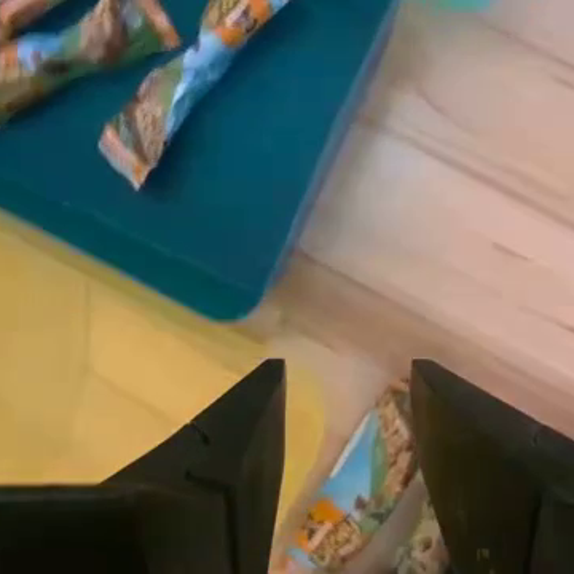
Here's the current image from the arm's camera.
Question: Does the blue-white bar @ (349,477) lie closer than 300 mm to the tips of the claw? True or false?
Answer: True.

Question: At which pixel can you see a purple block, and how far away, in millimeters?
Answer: Purple block not visible.

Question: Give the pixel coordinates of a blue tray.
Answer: (219,200)

